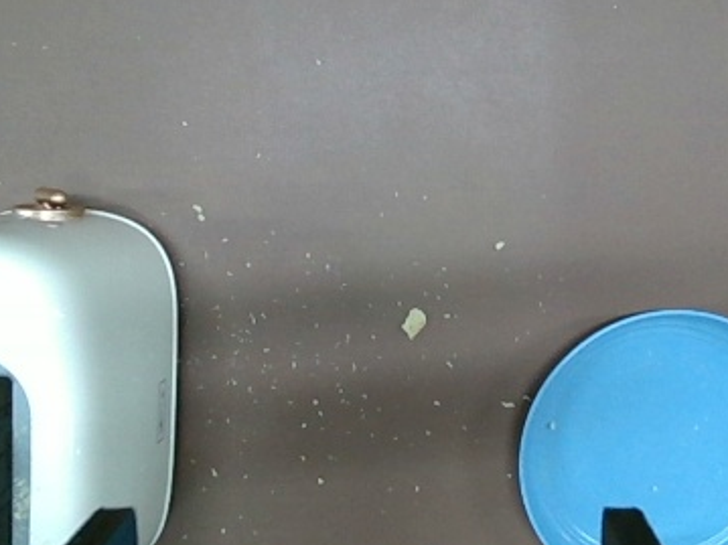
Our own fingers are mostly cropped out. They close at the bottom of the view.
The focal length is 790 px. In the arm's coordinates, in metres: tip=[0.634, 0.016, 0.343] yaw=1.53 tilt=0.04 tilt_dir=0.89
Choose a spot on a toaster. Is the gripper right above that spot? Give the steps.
Toaster: at (25, 321)
Going straight down, the gripper lands at: (391, 264)
Offset right in the image ≈ -0.160 m
Offset up in the image ≈ 0.003 m
Image right, in the arm's axes = (cos(yaw), sin(yaw)) = (cos(1.53), sin(1.53)) = (0.041, 0.999)
Image up, in the arm's axes = (-sin(yaw), cos(yaw)) = (-0.999, 0.041)
Move = offset right * image right + offset up * image up = -0.160 * (0.041, 0.999) + 0.003 * (-0.999, 0.041) = (-0.010, -0.160) m
Goal = tip + move = (0.634, 0.016) + (-0.010, -0.160) = (0.624, -0.144) m
Length of the move = sqrt((-0.010)^2 + (-0.160)^2) = 0.160 m
Lined up (within 0.02 m)? 0.160 >= 0.02, so no
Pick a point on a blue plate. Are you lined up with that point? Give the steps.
Blue plate: at (674, 416)
Going straight down, the gripper lands at: (391, 264)
Offset right in the image ≈ 0.186 m
Offset up in the image ≈ -0.106 m
Image right, in the arm's axes = (cos(yaw), sin(yaw)) = (cos(1.53), sin(1.53)) = (0.041, 0.999)
Image up, in the arm's axes = (-sin(yaw), cos(yaw)) = (-0.999, 0.041)
Move = offset right * image right + offset up * image up = 0.186 * (0.041, 0.999) + (-0.106) * (-0.999, 0.041) = (0.114, 0.181) m
Goal = tip + move = (0.634, 0.016) + (0.114, 0.181) = (0.748, 0.197) m
Length of the move = sqrt(0.114^2 + 0.181^2) = 0.214 m
Lined up (within 0.02 m)? 0.214 >= 0.02, so no
